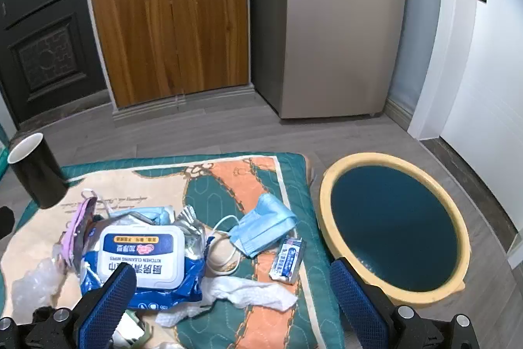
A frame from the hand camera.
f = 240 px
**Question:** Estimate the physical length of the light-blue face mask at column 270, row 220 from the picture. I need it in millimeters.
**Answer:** 75 millimeters

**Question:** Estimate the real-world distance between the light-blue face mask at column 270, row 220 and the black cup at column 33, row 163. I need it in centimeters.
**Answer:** 36.5 centimeters

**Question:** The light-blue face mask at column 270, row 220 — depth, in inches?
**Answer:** 11.1 inches

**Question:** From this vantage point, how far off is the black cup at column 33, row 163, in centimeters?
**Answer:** 27.4 centimeters

